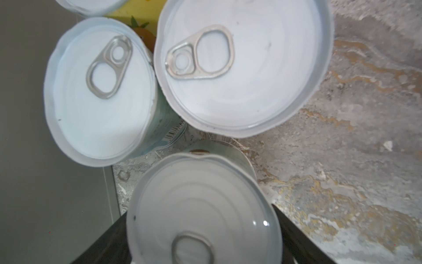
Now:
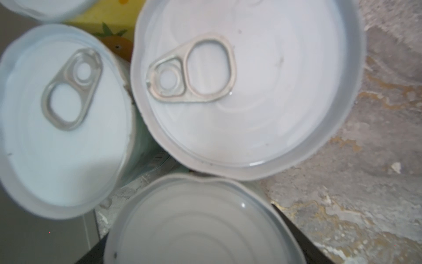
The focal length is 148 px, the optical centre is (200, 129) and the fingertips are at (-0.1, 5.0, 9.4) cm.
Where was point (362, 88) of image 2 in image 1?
[356, 72]
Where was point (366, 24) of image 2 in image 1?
[360, 14]
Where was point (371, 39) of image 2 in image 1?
[365, 27]
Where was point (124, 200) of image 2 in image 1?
[140, 174]
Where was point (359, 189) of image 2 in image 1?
[352, 166]
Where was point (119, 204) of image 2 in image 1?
[136, 177]
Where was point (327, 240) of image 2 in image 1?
[322, 212]
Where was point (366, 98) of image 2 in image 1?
[359, 81]
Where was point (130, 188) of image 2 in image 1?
[146, 163]
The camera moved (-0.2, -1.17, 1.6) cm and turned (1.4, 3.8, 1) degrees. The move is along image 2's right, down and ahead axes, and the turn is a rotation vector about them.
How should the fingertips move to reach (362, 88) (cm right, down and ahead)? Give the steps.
Match in image 1: (356, 72)
Lens distortion: small
Corrected for the turn = (356, 72) rotated by (-1.4, -3.8, -1) degrees = (334, 77)
Parallax in x = 334 − 362 = -28 px
Pixels from centre = 334 − 200 = 134 px
Depth = (focal length × move right − pixels from centre × move ahead) ÷ parallax = (148 × (-0.2) − 134 × 1.6) ÷ (-28) = (-29.6 − 214.4) ÷ (-28) = -244 ÷ (-28) = 8.7 cm
Right of the camera = (x − centre x) × depth ÷ focal length = (362 − 200) × 8.7 ÷ 148 = 9.5 cm
Down from the camera = (y − centre y) × depth ÷ focal length = (88 − 129) × 8.7 ÷ 148 = -2.4 cm
From the fingertips = (right, down, depth) − fingertips = (9.5, -2.4, 8.7) − (-0.1, 5.0, 9.4) = (9.6, -7.4, -0.7) cm
Would the fingertips close on that exact spot? no
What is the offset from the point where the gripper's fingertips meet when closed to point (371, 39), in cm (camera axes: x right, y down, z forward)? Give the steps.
Match in image 1: (365, 27)
Lens distortion: small
Corrected for the turn = (365, 27) rotated by (-1.4, -3.8, -1) degrees = (341, 36)
Parallax in x = 341 − 371 = -30 px
Pixels from centre = 341 − 200 = 141 px
Depth = (focal length × move right − pixels from centre × move ahead) ÷ parallax = (148 × (-0.2) − 141 × 1.6) ÷ (-30) = (-29.6 − 225.6) ÷ (-30) = -255.2 ÷ (-30) = 8.5 cm
Right of the camera ≈ 9.9 cm
Down from the camera ≈ -4.9 cm
From the fingertips = (right, down, depth) − fingertips = (9.9, -4.9, 8.5) − (-0.1, 5.0, 9.4) = (10.0, -9.9, -0.9) cm
Would the fingertips close on that exact spot? no
